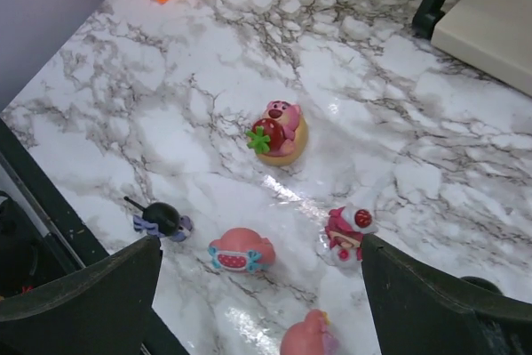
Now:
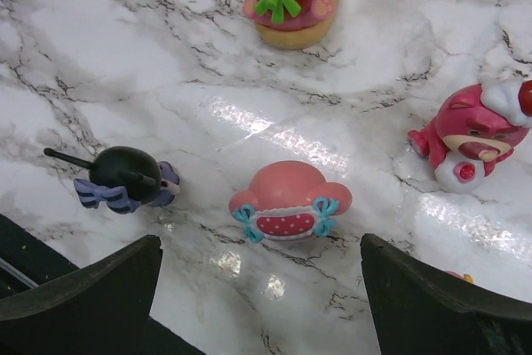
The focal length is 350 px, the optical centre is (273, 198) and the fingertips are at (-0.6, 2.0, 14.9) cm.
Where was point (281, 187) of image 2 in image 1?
[234, 240]
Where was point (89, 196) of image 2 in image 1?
[138, 225]
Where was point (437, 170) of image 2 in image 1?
[331, 251]
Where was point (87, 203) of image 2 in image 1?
[137, 229]
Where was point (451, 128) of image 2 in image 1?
[331, 227]
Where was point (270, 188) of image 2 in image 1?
[229, 239]
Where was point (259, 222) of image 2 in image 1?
[219, 257]
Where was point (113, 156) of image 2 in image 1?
[156, 207]
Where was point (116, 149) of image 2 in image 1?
[159, 203]
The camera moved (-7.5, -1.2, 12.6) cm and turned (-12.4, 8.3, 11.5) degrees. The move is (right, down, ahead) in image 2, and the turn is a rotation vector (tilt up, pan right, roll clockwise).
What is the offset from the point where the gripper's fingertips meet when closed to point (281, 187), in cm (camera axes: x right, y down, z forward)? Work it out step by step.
In image 1: (234, 240)
Lens distortion: small
With the camera's turn undone = (234, 240) rotated by (12.4, -8.3, -11.5) degrees = (184, 177)
Disparity in x = 184 − 281 = -97 px
Pixels from centre = 184 − 273 = -89 px
Depth = (focal length × move right − pixels from centre × move ahead) / disparity = (350 × (-7.5) − (-89) × 12.6) / (-97) = (-2625 − (-1121.4)) / (-97) = -1503.6 / (-97) = 15.5 cm
Right of the camera = (x − centre x) × depth / focal length = (281 − 273) × 15.5 / 350 = 0.4 cm
Down from the camera = (y − centre y) × depth / focal length = (187 − 198) × 15.5 / 350 = -0.5 cm
From the fingertips = (right, down, depth) − fingertips = (0.4, -0.5, 15.5) − (-0.6, 2.0, 14.9) = (1.0, -2.5, 0.6) cm
Would closing now pinch that exact spot? no
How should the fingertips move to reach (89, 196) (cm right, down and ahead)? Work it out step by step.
In image 1: (138, 225)
Lens distortion: small, but the point shifts too little to triangulate reliably
Depth by eye ≈ 17.2 cm
Right of the camera = (x − centre x) × depth / focal length = (89 − 273) × 17.2 / 350 = -9.0 cm
Down from the camera = (y − centre y) × depth / focal length = (196 − 198) × 17.2 / 350 = -0.1 cm
From the fingertips = (right, down, depth) − fingertips = (-9.0, -0.1, 17.2) − (-0.6, 2.0, 14.9) = (-8.4, -2.1, 2.3) cm
Would closing now pinch that exact spot? no
